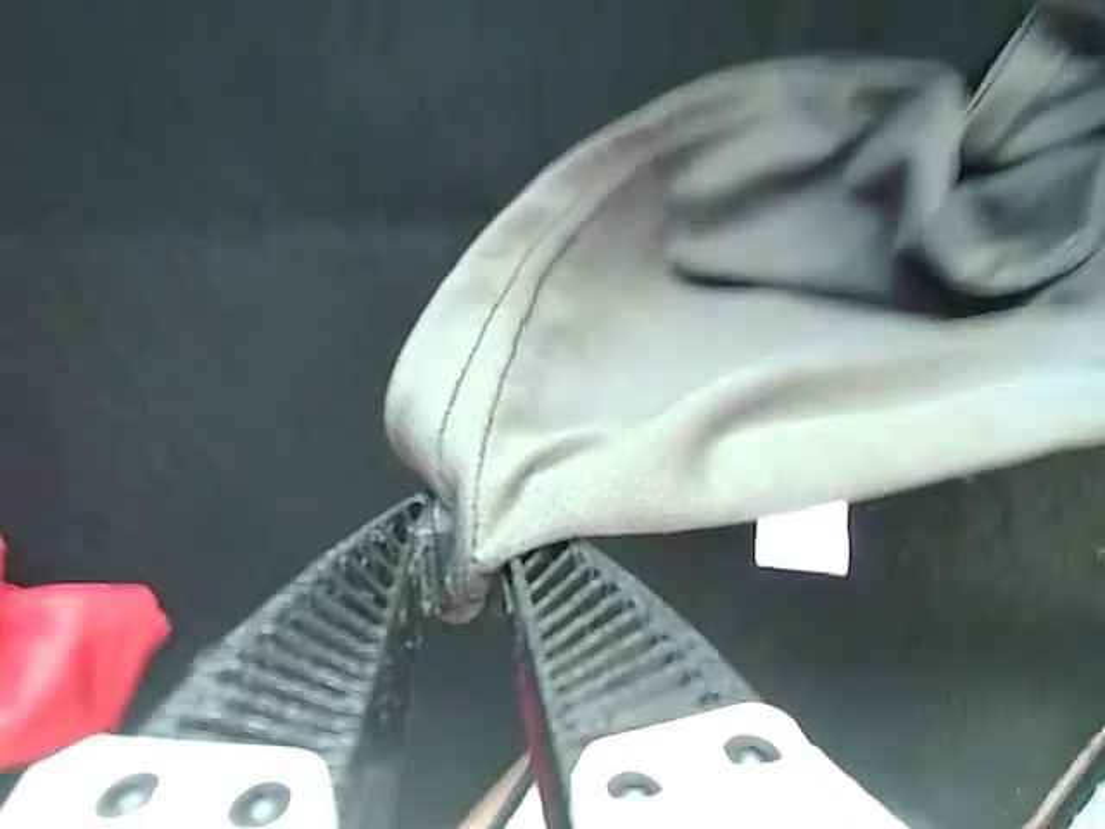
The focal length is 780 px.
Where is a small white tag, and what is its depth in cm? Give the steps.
Position in the image: (803, 537)
Edges: (755, 538), (850, 538)
Size in pixels = 850 − 755 = 95 px
Real size ≈ 3.2 cm
Distance = focal length × real size / size in pixels = 780 × 3.2 / 95 = 26.3 cm
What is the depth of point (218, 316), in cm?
31.7
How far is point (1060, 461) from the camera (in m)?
0.270
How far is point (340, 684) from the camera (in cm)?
8.9
